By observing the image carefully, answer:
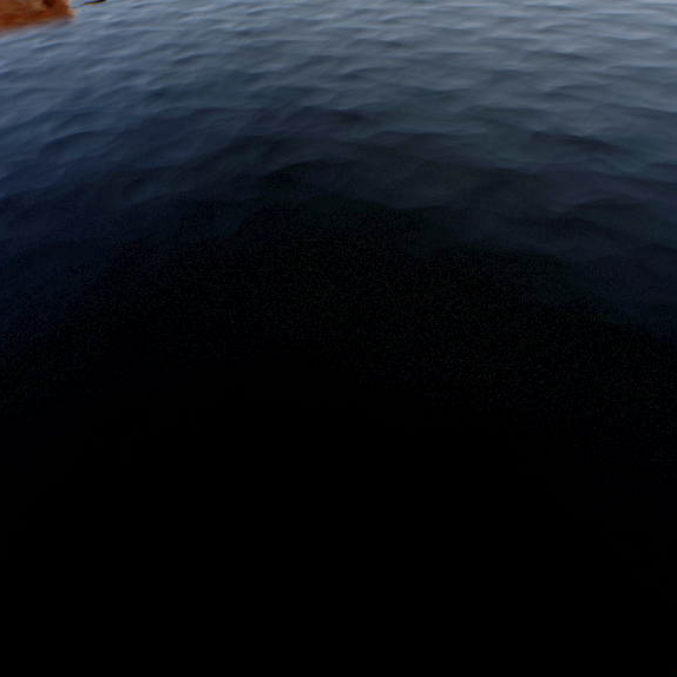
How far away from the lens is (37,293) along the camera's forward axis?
20.5 meters

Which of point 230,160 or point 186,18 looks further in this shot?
point 186,18

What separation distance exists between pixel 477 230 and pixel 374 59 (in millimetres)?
30797

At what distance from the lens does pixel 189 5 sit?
5643 centimetres

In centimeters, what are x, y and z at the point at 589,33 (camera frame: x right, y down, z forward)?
(3062, -3749, 4544)

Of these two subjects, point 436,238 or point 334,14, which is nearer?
point 436,238

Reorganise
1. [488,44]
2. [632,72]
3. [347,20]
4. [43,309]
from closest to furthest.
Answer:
[43,309] < [632,72] < [488,44] < [347,20]

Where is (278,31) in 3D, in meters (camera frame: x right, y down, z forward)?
(-7.92, -40.67, 47.83)

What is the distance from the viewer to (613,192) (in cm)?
2567

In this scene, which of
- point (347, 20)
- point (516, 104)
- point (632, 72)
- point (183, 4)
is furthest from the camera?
point (183, 4)

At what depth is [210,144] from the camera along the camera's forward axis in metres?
30.2

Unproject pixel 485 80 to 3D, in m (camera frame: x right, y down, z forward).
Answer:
(14.71, -26.05, 37.26)

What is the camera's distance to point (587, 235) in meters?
23.1

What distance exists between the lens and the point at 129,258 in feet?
72.4

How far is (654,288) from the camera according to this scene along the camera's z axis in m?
20.5

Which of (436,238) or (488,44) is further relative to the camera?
(488,44)

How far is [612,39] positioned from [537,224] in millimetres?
40075

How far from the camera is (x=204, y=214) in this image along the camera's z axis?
80.7 feet

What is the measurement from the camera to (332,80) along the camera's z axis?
37783 millimetres

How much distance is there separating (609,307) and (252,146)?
88.9 ft

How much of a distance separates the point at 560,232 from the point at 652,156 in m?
13.3

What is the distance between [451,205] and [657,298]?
40.6 ft

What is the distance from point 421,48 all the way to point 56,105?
3967 centimetres
